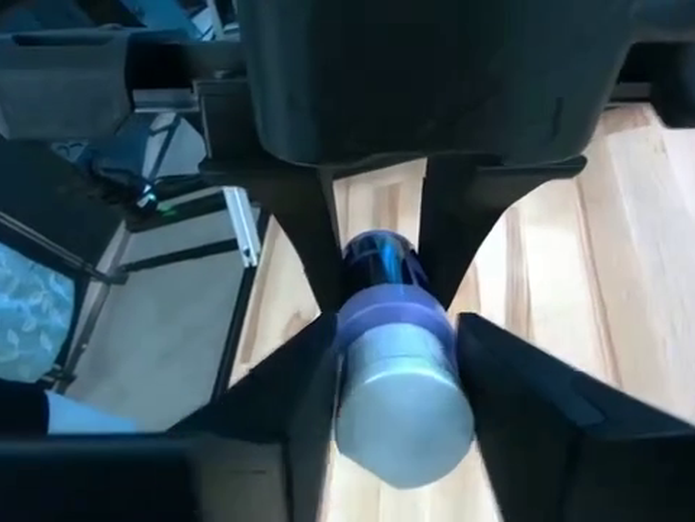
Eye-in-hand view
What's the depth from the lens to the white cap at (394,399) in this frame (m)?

0.089 meters

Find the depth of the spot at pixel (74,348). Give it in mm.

2102 millimeters

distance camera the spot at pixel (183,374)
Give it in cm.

173.5 centimeters

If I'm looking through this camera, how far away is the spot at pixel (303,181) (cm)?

11.6 centimeters

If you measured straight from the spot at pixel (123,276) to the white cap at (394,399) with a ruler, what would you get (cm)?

239.9 centimeters

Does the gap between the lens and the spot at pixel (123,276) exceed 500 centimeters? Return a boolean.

false

